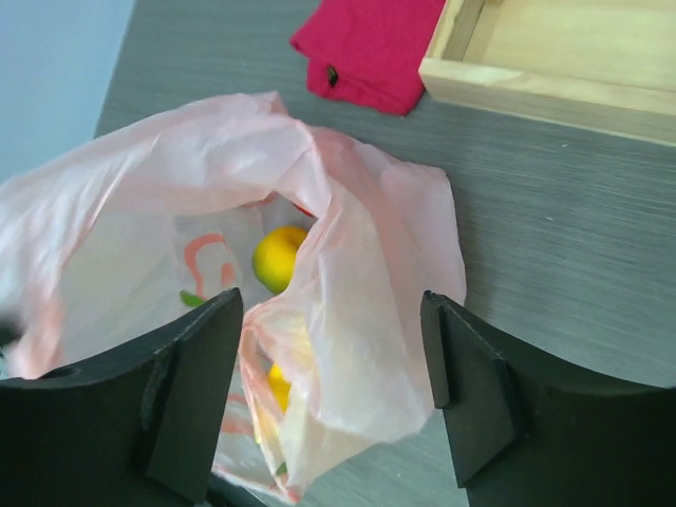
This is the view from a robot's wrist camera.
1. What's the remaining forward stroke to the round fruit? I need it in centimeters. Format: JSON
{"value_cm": 16.8}
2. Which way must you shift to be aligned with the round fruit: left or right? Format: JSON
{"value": "left"}
